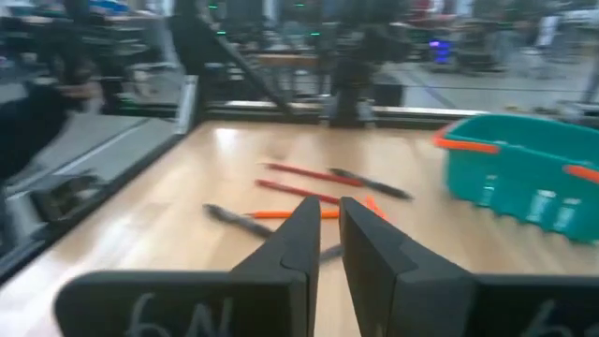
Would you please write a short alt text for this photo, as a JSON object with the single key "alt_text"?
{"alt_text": "View past dark gripper fingers of a wooden tabletop with several pen-like items and a container, in front of a blurry indoor workspace."}
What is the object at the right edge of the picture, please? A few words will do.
A teal plastic basket
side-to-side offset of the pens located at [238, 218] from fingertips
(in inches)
left 3.5 inches
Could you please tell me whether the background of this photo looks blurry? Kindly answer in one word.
Yes
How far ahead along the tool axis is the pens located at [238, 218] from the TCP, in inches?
9.6 inches
